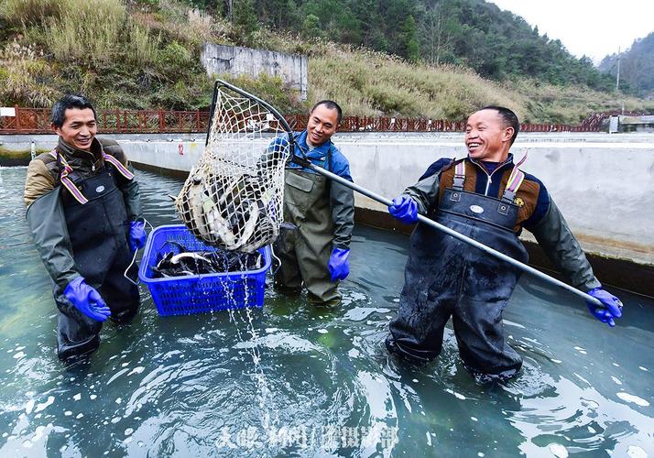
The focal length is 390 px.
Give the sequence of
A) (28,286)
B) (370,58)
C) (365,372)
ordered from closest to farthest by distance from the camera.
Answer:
1. (365,372)
2. (28,286)
3. (370,58)

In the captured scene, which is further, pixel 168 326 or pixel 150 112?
pixel 150 112

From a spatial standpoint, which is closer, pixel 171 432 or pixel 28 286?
pixel 171 432

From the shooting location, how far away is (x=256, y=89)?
724 inches

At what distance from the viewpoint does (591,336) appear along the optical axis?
3016 millimetres

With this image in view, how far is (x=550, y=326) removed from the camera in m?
3.16

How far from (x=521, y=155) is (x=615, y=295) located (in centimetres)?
154

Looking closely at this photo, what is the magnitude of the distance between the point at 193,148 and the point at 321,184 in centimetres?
583

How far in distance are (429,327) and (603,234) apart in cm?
227

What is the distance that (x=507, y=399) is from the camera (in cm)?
234

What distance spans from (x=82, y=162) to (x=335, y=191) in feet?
5.55

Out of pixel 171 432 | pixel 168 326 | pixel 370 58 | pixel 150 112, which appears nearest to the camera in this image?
pixel 171 432

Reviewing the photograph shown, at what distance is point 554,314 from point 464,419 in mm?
1658

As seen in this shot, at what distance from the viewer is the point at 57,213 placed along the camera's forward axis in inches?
87.0

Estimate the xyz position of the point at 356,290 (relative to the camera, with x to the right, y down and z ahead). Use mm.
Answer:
(286, 595, 3787)

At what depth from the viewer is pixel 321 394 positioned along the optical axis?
2.37 meters

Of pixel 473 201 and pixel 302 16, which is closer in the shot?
pixel 473 201

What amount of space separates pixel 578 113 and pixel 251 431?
141 ft

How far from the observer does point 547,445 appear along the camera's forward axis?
6.68 ft

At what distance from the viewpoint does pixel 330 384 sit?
2451 mm

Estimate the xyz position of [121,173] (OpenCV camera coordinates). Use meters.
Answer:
(-1.44, -0.39, 2.75)

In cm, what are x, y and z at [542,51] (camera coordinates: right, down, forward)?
(2939, -2415, 5366)

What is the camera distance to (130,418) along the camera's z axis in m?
2.14
